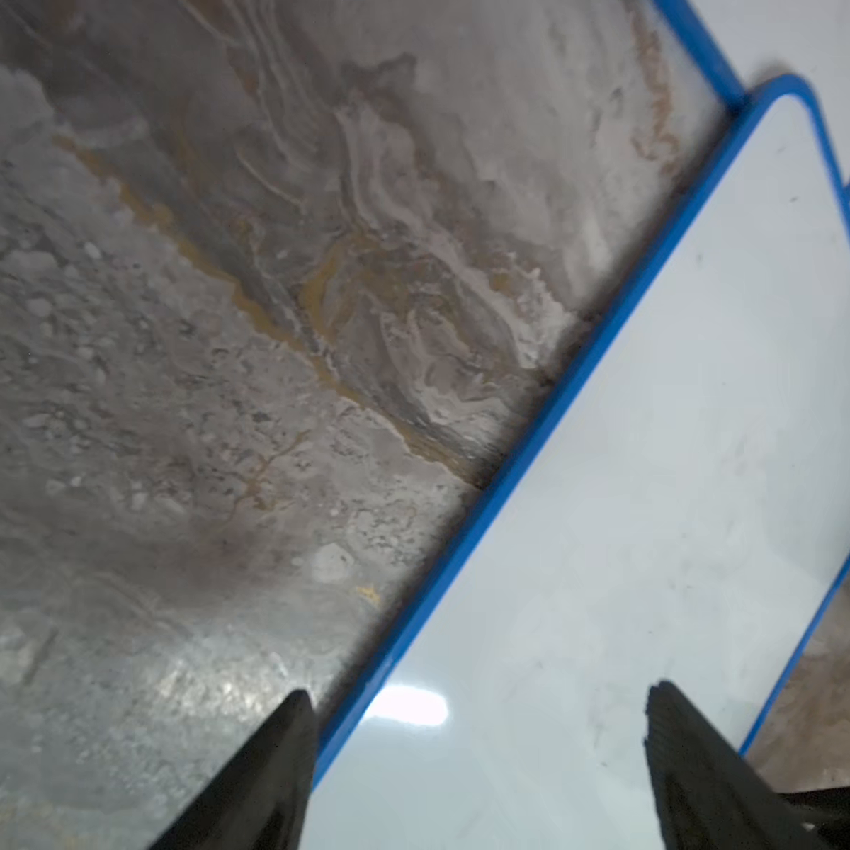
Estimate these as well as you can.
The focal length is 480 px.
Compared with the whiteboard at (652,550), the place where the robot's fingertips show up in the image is lower.
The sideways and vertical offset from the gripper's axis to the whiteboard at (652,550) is 6.5 centimeters to the right and 3.1 centimeters down.
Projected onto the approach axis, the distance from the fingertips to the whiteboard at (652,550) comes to 8.1 centimeters.
